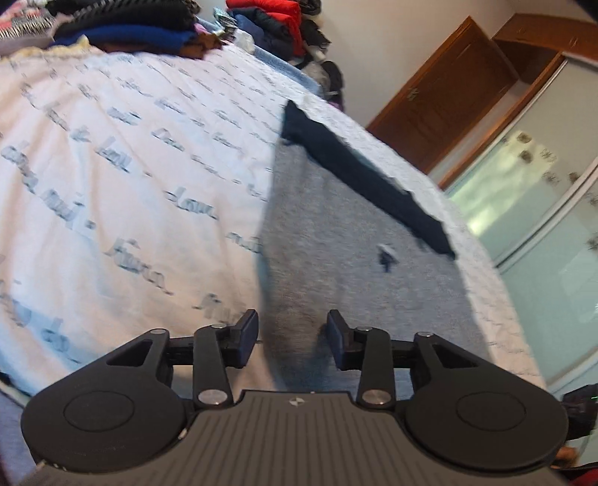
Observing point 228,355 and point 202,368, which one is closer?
point 202,368

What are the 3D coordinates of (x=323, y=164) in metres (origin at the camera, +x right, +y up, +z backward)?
(0.042, 0.126, -0.394)

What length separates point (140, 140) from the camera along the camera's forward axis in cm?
19.9

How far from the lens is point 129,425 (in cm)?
4.4

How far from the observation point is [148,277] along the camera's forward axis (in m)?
0.138

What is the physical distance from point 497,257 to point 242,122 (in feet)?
4.734

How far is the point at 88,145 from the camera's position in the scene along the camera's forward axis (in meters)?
0.158

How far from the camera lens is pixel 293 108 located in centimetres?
46.0

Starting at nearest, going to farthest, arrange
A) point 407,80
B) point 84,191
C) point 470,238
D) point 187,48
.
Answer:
point 84,191 → point 187,48 → point 470,238 → point 407,80

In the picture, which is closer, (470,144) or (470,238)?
(470,238)

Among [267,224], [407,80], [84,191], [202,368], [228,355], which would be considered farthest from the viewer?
[407,80]

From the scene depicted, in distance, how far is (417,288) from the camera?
0.323 meters

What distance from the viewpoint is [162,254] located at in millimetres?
152

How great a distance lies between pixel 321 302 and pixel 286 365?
0.206 ft

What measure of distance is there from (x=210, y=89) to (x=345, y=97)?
8.149 feet

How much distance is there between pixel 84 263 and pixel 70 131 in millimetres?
129

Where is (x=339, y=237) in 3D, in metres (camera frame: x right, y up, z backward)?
(0.046, 0.013, -0.286)

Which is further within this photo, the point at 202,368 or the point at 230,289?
the point at 230,289

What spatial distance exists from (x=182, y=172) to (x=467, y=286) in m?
0.529

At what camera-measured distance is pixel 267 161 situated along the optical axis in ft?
1.011

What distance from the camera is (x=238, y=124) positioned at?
1.084 ft

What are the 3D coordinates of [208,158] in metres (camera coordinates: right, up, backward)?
(-0.081, 0.087, -0.244)

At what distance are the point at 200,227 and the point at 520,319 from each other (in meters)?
1.381
